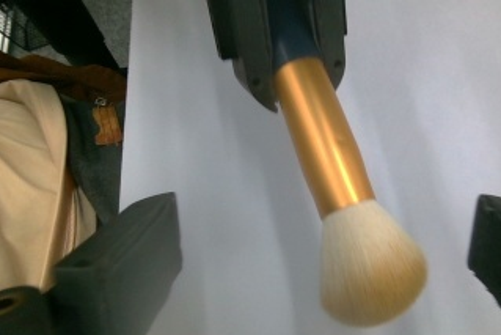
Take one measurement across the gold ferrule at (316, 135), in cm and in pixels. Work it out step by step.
True size ≈ 1.6 cm
Opposite edges: (294, 144), (347, 124)
Apparent size = √((347 − 294)² + (144 − 124)²) = 57 px
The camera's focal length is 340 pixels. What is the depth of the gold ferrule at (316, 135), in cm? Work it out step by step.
Distance = focal length × true size ÷ apparent size = 340 × 1.6 ÷ 57 = 9.5 cm
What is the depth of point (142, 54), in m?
0.204
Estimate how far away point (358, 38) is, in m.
0.189
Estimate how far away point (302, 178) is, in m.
0.171
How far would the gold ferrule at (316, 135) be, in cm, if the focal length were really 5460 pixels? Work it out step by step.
Distance = focal length × true size ÷ apparent size = 5460 × 1.6 ÷ 57 = 153.3 cm
